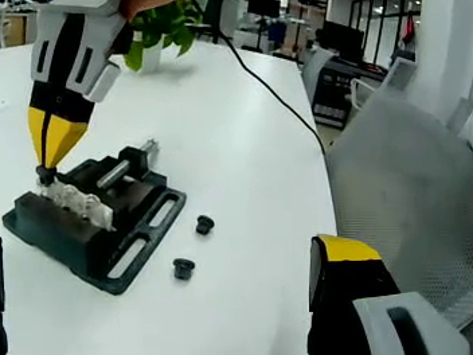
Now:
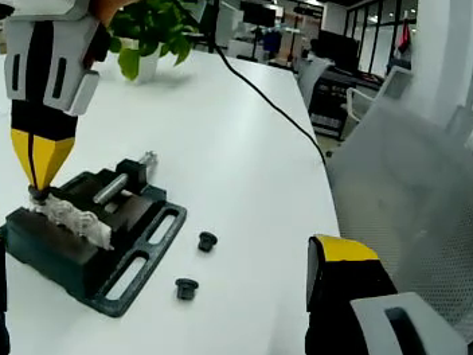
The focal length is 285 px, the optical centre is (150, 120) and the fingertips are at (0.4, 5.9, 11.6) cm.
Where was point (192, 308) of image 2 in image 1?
[190, 287]
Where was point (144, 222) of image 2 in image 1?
[145, 206]
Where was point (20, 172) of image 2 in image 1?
[31, 154]
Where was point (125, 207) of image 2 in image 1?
[127, 192]
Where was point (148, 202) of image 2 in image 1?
[149, 187]
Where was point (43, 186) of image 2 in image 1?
[51, 166]
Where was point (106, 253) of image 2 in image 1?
[108, 234]
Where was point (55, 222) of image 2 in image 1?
[60, 205]
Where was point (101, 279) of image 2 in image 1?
[103, 258]
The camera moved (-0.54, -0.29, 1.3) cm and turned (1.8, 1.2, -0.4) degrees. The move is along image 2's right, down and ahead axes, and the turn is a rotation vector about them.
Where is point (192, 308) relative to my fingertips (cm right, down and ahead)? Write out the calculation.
In image 1: (190, 287)
Lens distortion: too large to triangulate
Estimated depth ~ 18.2 cm
Right of the camera ~ 3.2 cm
Down from the camera ~ 14.4 cm
Offset = (right, down, depth) - fingertips = (3.2, 14.4, 18.2) - (0.4, 5.9, 11.6) = (2.8, 8.5, 6.6) cm
Between the fingers? no
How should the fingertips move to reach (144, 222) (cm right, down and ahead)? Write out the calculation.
In image 1: (145, 206)
Lens distortion: small
Without the rotation = (145, 206) rotated by (-1.8, -1.2, 0.4) degrees = (138, 216)
Parallax in x = 138 - 144 = -6 px, too small to triangulate
Estimated depth ~ 25.3 cm
Right of the camera ~ -0.6 cm
Down from the camera ~ 9.5 cm
Offset = (right, down, depth) - fingertips = (-0.6, 9.5, 25.3) - (0.4, 5.9, 11.6) = (-1.0, 3.6, 13.7) cm
Between the fingers? no
